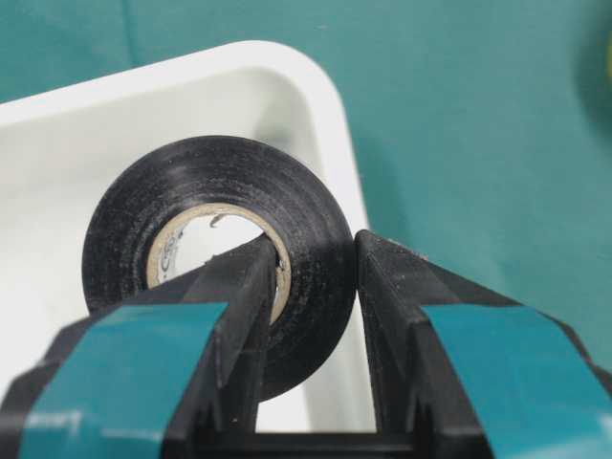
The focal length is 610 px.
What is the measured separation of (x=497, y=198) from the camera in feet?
0.75

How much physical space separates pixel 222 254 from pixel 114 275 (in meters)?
0.03

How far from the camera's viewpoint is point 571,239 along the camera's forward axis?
0.22m

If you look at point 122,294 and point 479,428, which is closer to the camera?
point 479,428

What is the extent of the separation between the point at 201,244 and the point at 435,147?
0.10 m

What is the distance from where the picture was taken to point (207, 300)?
10.9 cm

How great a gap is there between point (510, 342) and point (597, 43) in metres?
0.18

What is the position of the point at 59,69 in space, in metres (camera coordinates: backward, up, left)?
(-0.267, 0.068, 0.104)

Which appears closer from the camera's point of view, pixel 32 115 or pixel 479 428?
pixel 479 428

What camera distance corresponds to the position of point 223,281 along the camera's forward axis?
12.0 cm

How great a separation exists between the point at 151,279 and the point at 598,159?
16.8 cm

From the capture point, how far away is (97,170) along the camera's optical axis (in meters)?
0.26

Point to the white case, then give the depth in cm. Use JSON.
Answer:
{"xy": [316, 104], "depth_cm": 20.1}

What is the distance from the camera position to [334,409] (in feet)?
0.77

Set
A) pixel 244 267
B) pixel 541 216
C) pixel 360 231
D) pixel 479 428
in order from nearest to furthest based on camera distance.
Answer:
pixel 479 428, pixel 244 267, pixel 360 231, pixel 541 216

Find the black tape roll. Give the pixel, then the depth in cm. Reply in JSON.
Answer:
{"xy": [319, 239], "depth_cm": 14.5}

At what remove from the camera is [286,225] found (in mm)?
144

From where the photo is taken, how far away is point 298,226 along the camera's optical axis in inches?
5.68

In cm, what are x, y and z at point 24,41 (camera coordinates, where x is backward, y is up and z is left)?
(-27.1, 8.2, 12.2)
